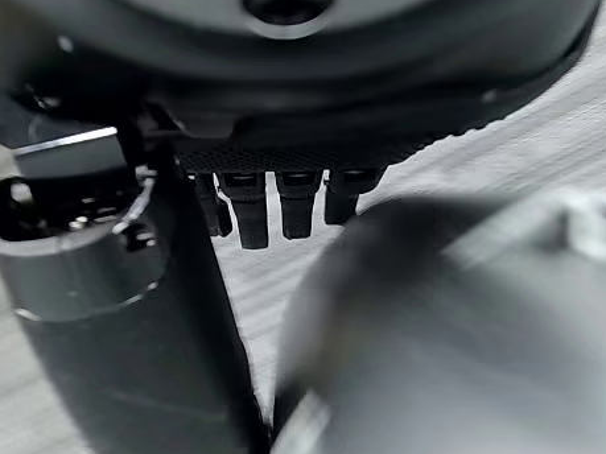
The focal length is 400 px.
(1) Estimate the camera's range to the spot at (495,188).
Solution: About 55.2 centimetres
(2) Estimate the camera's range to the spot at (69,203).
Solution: About 5.9 centimetres
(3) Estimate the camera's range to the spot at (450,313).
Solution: About 11.2 centimetres
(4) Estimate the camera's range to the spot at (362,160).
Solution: About 8.1 centimetres
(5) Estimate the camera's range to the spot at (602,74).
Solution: About 56.8 centimetres
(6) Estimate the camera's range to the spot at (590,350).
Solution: About 10.0 centimetres
